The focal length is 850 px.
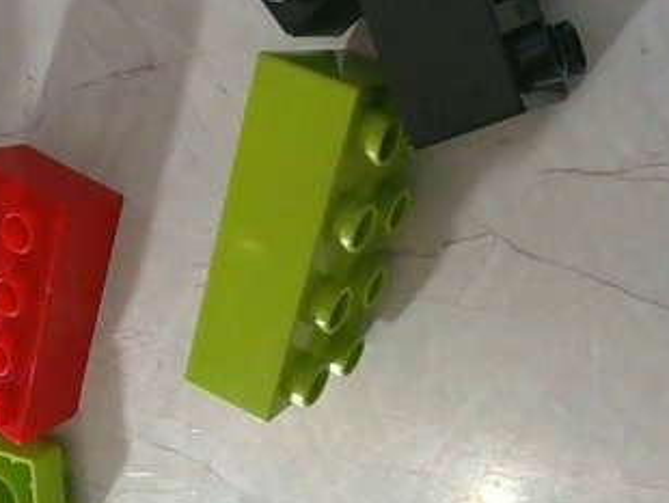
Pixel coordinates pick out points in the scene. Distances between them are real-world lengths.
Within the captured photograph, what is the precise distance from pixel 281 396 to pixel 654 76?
86 mm

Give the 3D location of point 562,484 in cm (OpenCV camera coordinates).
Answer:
(4.5, 4.6, 16.5)

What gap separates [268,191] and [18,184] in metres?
0.072

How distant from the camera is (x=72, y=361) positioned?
8.25 inches

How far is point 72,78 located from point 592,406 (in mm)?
135

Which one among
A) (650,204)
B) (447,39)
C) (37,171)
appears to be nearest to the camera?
(447,39)

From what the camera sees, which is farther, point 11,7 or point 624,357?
point 11,7

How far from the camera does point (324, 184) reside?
0.138 m

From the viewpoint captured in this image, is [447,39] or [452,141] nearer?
[447,39]

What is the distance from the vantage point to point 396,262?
17.0 centimetres

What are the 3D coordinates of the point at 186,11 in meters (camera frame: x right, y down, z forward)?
(-0.031, -0.050, 0.179)

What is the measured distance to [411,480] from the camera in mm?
181

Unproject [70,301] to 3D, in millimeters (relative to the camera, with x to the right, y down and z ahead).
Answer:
(-61, 11, 198)

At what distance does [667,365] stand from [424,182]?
0.186 ft

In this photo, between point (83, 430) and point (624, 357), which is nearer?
point (624, 357)

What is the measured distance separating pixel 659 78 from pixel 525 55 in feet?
0.108

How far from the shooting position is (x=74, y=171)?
20.2 cm

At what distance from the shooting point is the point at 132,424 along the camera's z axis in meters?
0.213

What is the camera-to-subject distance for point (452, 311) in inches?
6.59

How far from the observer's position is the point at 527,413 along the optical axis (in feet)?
0.541

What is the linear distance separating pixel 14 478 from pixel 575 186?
0.526ft

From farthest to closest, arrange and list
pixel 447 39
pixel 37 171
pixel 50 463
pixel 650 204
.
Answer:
pixel 50 463 > pixel 37 171 > pixel 650 204 > pixel 447 39

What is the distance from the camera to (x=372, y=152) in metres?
0.137
